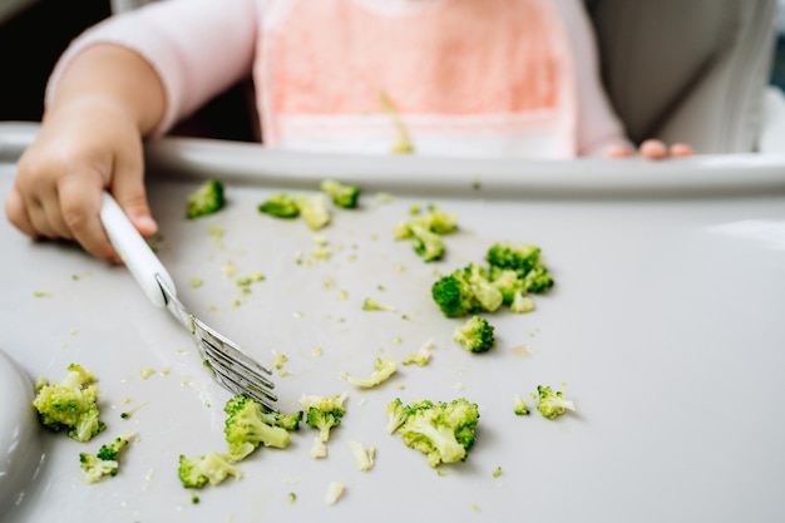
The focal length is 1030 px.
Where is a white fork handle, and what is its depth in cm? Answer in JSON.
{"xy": [134, 251], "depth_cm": 43.3}
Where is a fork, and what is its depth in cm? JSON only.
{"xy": [166, 295], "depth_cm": 42.2}
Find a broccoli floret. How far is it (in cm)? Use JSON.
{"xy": [437, 428], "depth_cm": 36.6}
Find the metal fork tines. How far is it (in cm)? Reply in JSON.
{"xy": [223, 355], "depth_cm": 39.0}
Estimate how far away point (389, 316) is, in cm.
43.4
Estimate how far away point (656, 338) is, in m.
0.417
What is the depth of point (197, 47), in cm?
59.8
